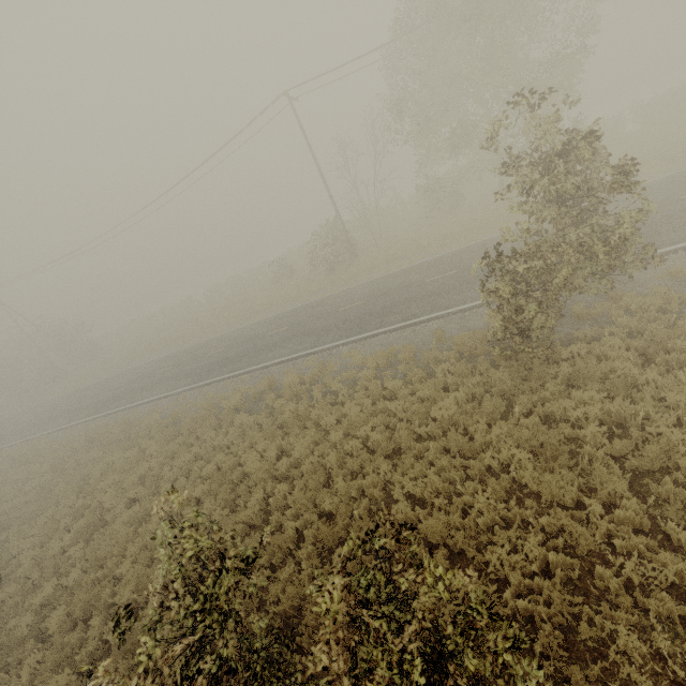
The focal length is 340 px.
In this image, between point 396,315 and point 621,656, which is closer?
point 621,656

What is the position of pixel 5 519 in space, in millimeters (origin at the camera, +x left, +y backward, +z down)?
(14704, -14961, 7691)

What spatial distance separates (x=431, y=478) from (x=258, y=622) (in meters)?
4.40

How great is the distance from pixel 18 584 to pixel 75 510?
2.48 meters

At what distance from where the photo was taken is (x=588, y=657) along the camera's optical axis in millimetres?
4758

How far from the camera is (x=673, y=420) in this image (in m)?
6.60

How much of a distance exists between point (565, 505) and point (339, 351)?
10470mm

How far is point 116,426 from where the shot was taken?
19438 mm

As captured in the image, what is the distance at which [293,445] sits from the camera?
11273 millimetres

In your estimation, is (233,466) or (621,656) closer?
(621,656)

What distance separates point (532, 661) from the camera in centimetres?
270

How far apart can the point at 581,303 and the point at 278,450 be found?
1053cm

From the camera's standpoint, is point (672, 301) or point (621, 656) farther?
point (672, 301)

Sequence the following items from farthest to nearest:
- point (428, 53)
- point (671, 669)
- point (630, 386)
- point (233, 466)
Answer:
point (428, 53), point (233, 466), point (630, 386), point (671, 669)

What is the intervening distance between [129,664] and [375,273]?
20391mm

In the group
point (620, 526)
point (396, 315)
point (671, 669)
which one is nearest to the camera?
point (671, 669)

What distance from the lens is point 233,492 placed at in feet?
34.7

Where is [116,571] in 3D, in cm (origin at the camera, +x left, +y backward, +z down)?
(646, -978, 653)

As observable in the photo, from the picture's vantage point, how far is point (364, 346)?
14.8 meters

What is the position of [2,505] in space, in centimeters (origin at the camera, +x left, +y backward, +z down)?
(1614, -1627, 770)

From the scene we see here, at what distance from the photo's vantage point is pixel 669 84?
114 ft
